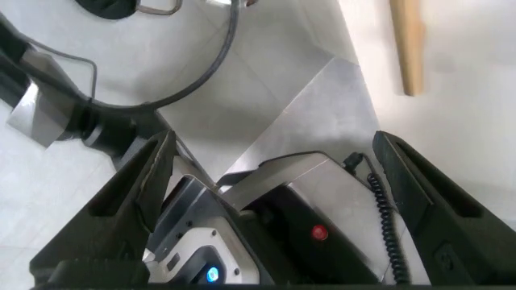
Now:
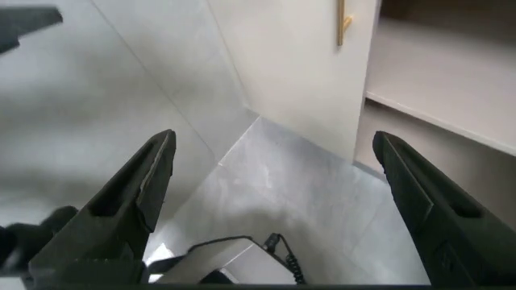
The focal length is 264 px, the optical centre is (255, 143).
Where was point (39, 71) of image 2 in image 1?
out of view
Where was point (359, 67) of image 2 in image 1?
out of view
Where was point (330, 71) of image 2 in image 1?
out of view
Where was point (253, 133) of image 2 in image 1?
[324, 77]
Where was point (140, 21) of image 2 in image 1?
out of view
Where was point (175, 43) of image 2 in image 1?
out of view
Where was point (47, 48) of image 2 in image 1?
out of view
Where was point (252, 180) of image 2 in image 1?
[318, 129]
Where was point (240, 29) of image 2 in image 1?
out of view
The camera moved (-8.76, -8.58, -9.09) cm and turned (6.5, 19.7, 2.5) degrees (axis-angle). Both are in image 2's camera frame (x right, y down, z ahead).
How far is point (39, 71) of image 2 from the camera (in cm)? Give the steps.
In image 1: out of view, so can't triangulate
Depth ≈ 50.7 cm
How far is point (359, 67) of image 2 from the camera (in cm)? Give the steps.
In image 1: out of view, so can't triangulate
Depth ≈ 44.8 cm
